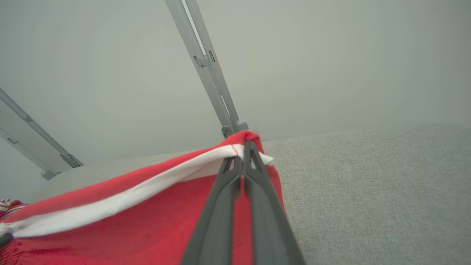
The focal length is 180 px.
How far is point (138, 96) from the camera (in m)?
0.58
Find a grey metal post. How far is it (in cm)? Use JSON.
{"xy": [206, 70], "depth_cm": 49.3}
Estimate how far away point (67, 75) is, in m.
0.57
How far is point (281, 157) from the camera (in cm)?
28.6
